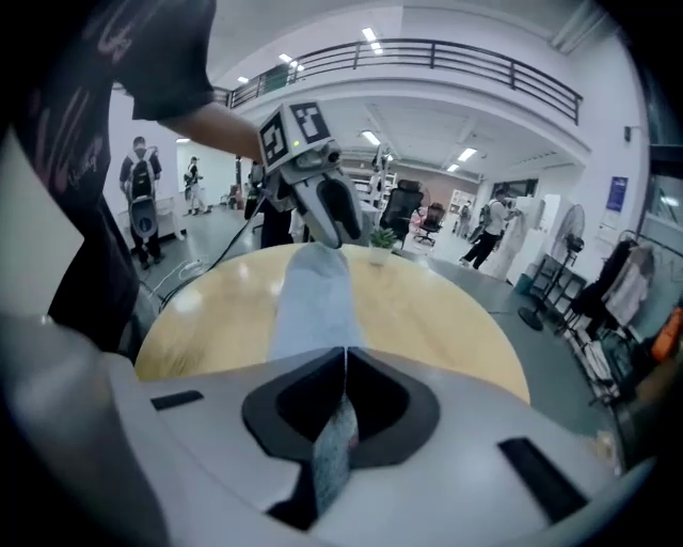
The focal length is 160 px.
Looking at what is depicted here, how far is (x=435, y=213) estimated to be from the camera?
403.7 cm

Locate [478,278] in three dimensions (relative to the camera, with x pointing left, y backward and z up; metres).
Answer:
(-2.356, -2.409, -0.152)

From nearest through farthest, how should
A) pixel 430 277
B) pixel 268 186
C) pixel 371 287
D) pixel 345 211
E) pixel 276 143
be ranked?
pixel 276 143 → pixel 268 186 → pixel 345 211 → pixel 371 287 → pixel 430 277

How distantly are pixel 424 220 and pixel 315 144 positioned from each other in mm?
4718

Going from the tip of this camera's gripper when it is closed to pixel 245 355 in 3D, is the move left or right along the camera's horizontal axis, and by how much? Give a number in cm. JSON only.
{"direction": "left", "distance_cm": 11.3}

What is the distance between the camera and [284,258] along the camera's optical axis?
14.75 inches

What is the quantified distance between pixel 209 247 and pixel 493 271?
527.4 centimetres

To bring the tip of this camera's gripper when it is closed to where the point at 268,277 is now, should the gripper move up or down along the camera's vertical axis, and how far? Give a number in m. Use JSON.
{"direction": "up", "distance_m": 0.038}

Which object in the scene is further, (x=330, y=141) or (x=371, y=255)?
(x=371, y=255)

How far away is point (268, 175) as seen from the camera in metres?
0.20

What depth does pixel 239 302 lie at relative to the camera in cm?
22.9

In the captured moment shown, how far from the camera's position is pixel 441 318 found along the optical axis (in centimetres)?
25.4

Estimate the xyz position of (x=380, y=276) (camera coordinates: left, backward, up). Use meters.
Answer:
(-0.076, -0.356, -0.014)

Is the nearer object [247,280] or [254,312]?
[254,312]

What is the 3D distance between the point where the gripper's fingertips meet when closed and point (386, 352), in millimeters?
116

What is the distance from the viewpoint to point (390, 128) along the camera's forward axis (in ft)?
10.72

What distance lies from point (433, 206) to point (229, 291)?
16.444ft

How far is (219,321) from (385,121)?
14.995 ft

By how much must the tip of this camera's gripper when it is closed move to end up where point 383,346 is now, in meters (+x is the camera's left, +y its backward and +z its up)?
(-0.056, -0.091, -0.048)

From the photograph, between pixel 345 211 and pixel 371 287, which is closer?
pixel 345 211

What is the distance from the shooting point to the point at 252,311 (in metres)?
0.22

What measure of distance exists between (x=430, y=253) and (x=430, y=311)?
11.928 ft

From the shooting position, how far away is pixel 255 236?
244.7cm

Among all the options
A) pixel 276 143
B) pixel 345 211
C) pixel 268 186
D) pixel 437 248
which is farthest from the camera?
pixel 437 248

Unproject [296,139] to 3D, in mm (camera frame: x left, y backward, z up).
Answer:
(58, -152, 151)

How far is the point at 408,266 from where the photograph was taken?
16.24 inches

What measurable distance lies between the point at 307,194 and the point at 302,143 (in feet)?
0.21
